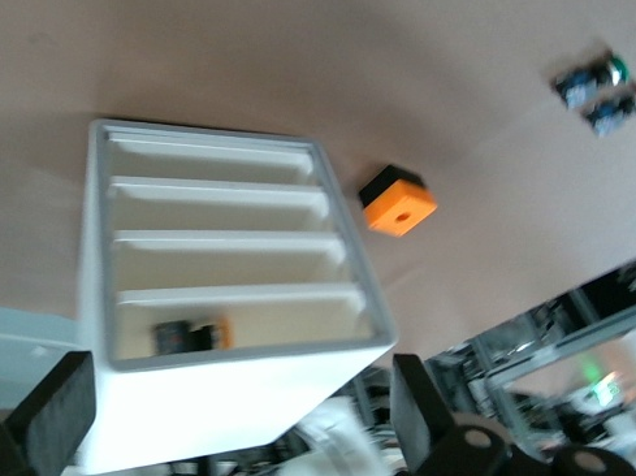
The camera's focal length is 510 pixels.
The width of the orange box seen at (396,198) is 10.4cm.
